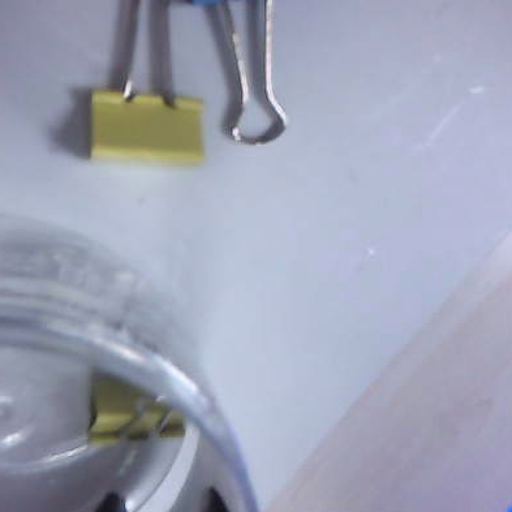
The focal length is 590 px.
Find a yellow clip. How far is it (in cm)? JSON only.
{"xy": [140, 128], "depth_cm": 13.4}
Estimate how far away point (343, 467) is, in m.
0.254
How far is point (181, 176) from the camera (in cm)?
14.6
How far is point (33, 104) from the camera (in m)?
0.133
